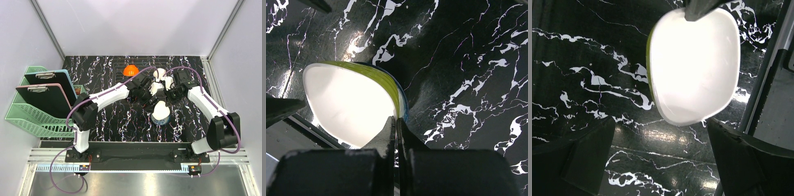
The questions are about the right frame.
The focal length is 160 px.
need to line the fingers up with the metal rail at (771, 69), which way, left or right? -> For the metal rail at (771, 69), it's right.
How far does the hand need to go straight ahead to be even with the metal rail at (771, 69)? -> The metal rail at (771, 69) is 15.3 cm ahead.
